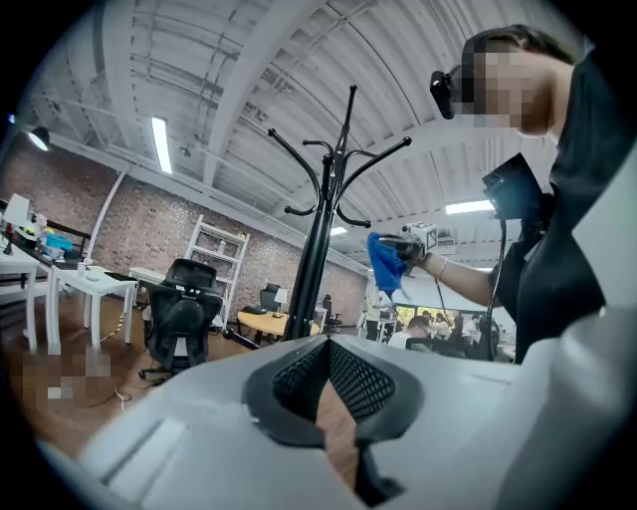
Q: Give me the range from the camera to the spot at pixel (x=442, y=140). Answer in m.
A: 0.971 m
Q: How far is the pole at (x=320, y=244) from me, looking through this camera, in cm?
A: 30.2 cm
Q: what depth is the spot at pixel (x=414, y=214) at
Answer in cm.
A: 262.8 cm
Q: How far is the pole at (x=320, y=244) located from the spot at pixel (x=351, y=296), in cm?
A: 568.1 cm
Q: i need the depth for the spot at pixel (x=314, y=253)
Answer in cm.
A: 29.6 cm
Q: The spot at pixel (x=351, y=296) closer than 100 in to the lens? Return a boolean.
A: False
